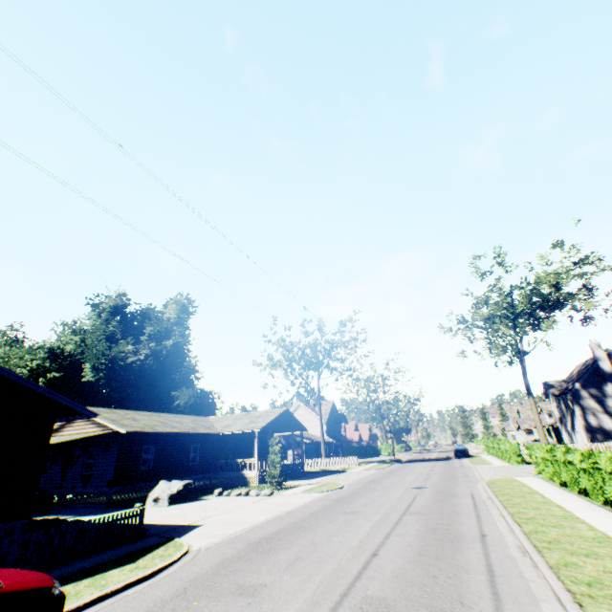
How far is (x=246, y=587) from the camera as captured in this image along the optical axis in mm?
6684

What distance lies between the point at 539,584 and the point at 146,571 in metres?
8.87

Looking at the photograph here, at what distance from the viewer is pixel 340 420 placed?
204ft

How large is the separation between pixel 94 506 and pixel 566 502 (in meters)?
26.2

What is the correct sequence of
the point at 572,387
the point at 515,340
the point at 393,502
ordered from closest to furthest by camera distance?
the point at 393,502 → the point at 515,340 → the point at 572,387

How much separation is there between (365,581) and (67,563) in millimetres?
8583

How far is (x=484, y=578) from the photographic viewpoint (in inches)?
251

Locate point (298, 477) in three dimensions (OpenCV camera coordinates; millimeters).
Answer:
(-710, 16995, 30297)

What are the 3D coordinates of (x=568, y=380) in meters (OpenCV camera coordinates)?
(36.35, 10.26, 42.38)

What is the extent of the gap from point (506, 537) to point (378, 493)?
9818 mm

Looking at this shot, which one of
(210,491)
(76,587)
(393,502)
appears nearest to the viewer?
(76,587)

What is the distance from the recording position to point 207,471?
28.2 meters

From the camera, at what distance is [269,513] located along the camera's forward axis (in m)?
14.1

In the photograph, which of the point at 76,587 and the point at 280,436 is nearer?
the point at 76,587

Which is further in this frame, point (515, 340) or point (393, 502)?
point (515, 340)

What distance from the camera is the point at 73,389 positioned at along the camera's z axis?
41.6 m

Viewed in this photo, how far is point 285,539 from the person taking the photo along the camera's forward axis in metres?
9.92

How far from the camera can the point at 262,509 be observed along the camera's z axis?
15.0 meters

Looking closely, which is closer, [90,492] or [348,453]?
[90,492]

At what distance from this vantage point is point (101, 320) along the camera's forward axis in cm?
4606

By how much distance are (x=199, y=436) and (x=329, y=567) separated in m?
23.9

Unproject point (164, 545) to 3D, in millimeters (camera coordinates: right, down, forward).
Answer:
(-4566, 7755, 9906)

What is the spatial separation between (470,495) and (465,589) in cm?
1130
